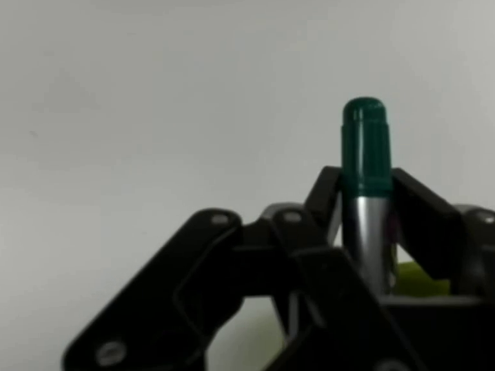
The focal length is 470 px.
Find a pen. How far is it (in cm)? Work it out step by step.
Pixel: (366, 142)
Endpoints: (342, 197), (391, 195)
Size in pixels = sqrt((391 - 342)^2 + (197 - 195)^2) = 49 px
True size: about 1.5 cm
Distance = focal length * true size / size in pixels = 470 * 1.5 / 49 = 14.4 cm
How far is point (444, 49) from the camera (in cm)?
30.5
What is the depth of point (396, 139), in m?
0.281
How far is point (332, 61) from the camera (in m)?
0.292
